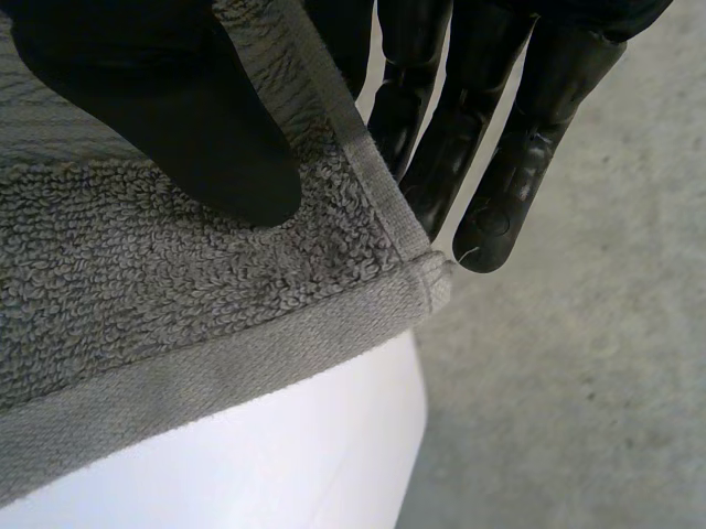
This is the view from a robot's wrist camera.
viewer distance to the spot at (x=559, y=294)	52.8 cm
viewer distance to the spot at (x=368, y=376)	43.3 cm
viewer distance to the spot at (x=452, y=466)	63.9 cm
